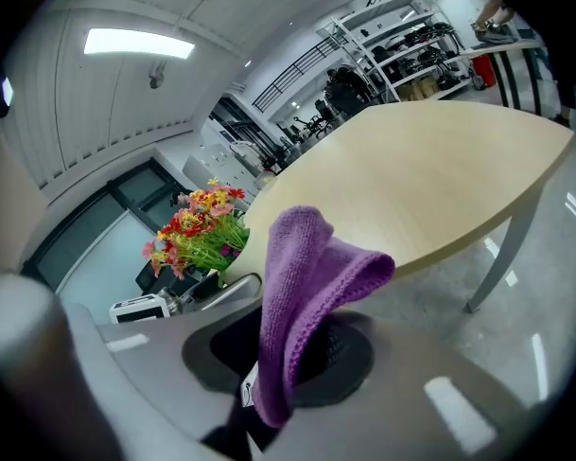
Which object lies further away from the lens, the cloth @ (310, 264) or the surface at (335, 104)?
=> The surface at (335, 104)
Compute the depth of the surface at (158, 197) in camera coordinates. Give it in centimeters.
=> 186.0 centimeters
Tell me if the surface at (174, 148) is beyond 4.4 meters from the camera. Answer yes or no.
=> No
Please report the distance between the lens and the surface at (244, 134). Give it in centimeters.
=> 452.8 centimeters
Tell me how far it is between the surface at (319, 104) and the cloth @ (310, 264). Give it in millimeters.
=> 6033 millimeters
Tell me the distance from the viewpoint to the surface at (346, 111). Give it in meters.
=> 1.426 meters
